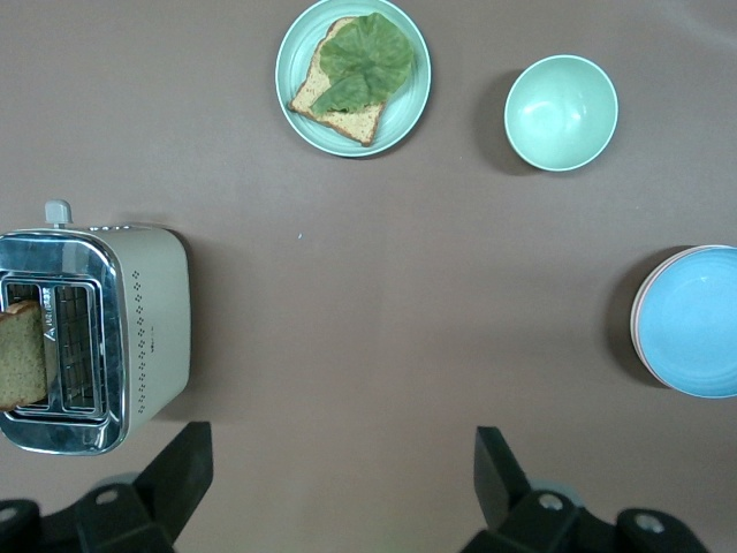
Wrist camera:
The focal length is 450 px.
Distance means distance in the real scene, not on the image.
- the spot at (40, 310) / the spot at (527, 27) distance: 26.3 in
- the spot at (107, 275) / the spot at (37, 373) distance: 5.5 in
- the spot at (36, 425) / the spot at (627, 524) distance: 22.9 in
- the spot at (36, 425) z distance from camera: 19.0 in
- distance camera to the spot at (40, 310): 18.6 in
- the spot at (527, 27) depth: 22.5 in
